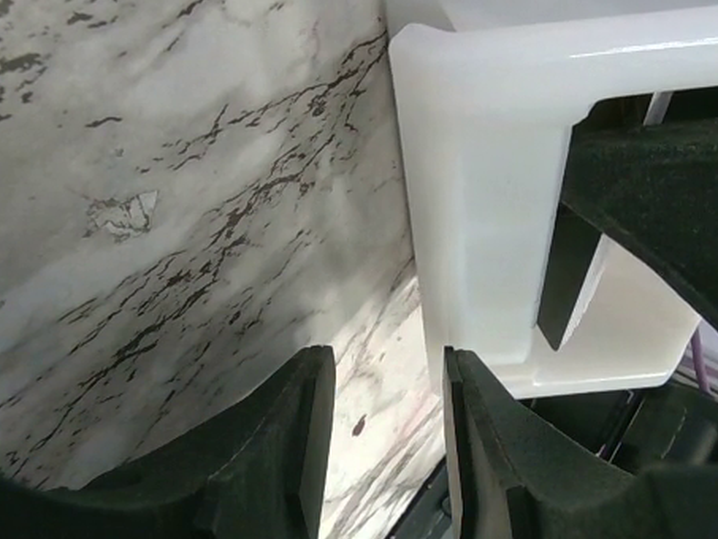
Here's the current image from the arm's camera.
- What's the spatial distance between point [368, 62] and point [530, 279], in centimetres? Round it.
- 6 centimetres.
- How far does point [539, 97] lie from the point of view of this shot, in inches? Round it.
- 4 inches.
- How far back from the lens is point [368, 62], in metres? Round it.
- 0.13 metres.
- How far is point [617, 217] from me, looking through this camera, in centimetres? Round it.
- 12 centimetres.
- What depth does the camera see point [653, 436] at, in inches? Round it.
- 15 inches.
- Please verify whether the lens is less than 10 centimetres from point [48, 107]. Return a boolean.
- True
